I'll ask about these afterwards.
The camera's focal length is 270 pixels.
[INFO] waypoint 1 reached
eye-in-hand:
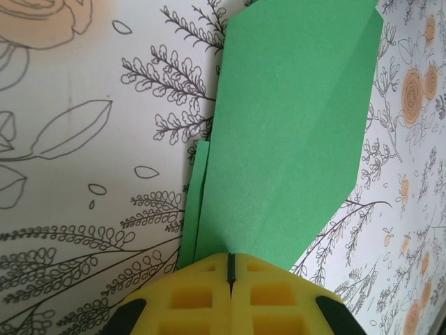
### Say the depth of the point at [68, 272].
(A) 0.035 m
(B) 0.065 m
B

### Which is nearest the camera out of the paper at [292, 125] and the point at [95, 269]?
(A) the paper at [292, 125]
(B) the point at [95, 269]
B

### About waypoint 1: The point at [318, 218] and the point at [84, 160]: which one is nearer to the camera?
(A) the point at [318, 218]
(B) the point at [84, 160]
B

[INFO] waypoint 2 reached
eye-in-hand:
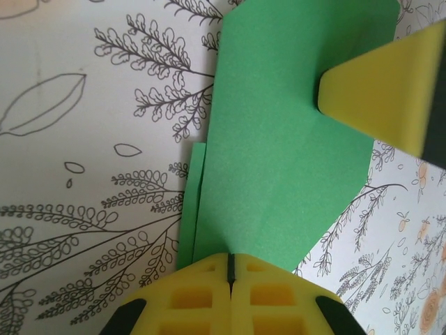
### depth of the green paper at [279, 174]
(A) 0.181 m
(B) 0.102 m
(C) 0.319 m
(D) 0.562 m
B

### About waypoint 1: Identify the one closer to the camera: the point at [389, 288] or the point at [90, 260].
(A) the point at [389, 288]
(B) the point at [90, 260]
B

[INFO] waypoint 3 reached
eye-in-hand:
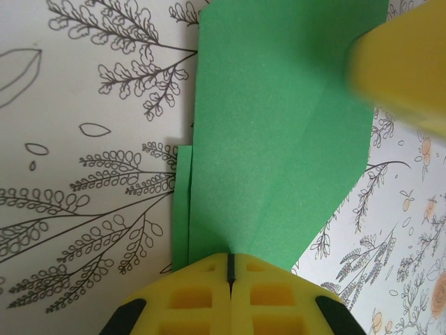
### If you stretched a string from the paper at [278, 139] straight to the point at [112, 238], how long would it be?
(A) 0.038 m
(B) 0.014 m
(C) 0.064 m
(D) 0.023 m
C

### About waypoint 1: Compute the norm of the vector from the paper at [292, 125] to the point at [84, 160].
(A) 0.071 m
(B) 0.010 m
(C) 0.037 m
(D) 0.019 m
A

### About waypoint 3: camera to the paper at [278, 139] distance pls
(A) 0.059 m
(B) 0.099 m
B

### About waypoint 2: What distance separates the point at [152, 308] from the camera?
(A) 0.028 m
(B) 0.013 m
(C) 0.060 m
C

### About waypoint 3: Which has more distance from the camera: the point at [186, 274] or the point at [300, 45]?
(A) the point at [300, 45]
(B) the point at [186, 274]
A

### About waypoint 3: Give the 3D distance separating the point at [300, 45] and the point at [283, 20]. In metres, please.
0.011 m.

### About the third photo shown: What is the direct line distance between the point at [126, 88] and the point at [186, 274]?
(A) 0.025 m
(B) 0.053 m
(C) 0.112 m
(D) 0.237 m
B

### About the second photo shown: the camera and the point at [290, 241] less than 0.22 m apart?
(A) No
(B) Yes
B

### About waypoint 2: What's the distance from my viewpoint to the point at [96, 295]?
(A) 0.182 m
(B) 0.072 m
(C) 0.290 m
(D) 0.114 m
B

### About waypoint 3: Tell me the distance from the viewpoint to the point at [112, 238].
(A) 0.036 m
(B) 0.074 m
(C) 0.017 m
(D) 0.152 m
B

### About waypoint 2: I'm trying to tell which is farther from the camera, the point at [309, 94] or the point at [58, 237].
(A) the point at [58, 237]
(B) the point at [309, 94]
B

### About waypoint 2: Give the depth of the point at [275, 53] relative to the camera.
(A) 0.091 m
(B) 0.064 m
A

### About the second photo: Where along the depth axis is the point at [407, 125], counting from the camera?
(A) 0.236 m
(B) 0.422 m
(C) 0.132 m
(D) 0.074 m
D

